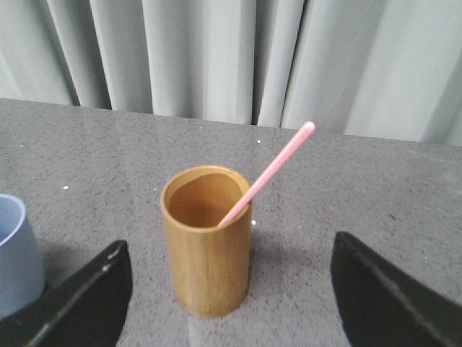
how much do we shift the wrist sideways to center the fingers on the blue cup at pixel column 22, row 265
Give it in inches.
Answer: Left by 7.4 inches
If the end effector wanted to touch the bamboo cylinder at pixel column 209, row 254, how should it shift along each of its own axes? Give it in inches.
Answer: Left by 0.8 inches / down by 3.9 inches / forward by 5.8 inches
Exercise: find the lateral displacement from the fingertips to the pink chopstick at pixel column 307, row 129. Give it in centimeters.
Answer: Right by 4.9 centimeters
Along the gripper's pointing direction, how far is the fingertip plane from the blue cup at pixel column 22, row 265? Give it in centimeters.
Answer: 16.9 centimeters
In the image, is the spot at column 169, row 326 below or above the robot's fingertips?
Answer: Below
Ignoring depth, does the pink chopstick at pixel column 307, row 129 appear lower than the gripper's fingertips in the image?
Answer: No
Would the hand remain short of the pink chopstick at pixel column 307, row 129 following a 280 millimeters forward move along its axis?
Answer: No
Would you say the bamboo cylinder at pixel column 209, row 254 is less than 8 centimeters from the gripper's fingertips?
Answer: No
